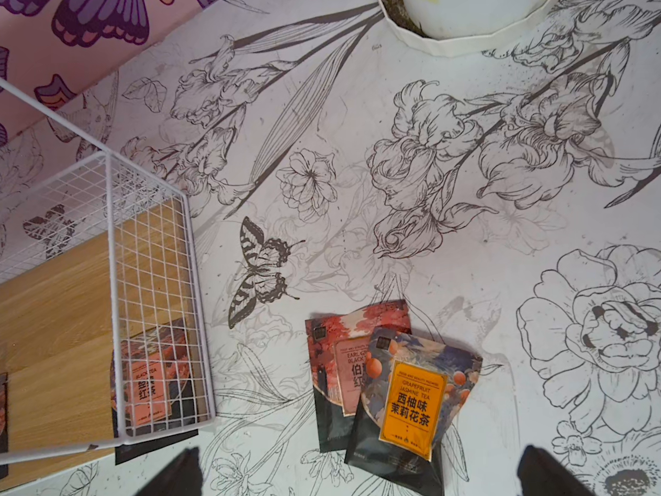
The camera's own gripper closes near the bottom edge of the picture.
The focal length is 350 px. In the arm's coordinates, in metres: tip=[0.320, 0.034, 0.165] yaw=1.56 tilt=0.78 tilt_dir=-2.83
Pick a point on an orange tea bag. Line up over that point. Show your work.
Orange tea bag: at (411, 402)
Where the gripper would land: (426, 417)
Error right in the image ≈ -0.009 m
Error up in the image ≈ 0.008 m
Image right, in the arm's axes = (cos(yaw), sin(yaw)) = (cos(1.56), sin(1.56)) = (0.011, 1.000)
Image up, in the arm's axes = (-sin(yaw), cos(yaw)) = (-1.000, 0.011)
Move = error right × image right + error up × image up = -0.009 × (0.011, 1.000) + 0.008 × (-1.000, 0.011) = (-0.008, -0.009) m
Goal = tip + move = (0.320, 0.034) + (-0.008, -0.009) = (0.312, 0.025) m
Distance to move = √((-0.008)² + (-0.009)²) = 0.012 m
Lined up before moving (within 0.02 m)? 0.012 < 0.02, so yes
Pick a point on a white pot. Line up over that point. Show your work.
White pot: at (470, 1)
Where the gripper would land: (426, 417)
Error right in the image ≈ 0.044 m
Error up in the image ≈ 0.260 m
Image right, in the arm's axes = (cos(yaw), sin(yaw)) = (cos(1.56), sin(1.56)) = (0.011, 1.000)
Image up, in the arm's axes = (-sin(yaw), cos(yaw)) = (-1.000, 0.011)
Move = error right × image right + error up × image up = 0.044 × (0.011, 1.000) + 0.260 × (-1.000, 0.011) = (-0.260, 0.047) m
Goal = tip + move = (0.320, 0.034) + (-0.260, 0.047) = (0.060, 0.081) m
Distance to move = √((-0.260)² + 0.047²) = 0.264 m
Lined up before moving (within 0.02 m)? 0.264 ≥ 0.02, so no
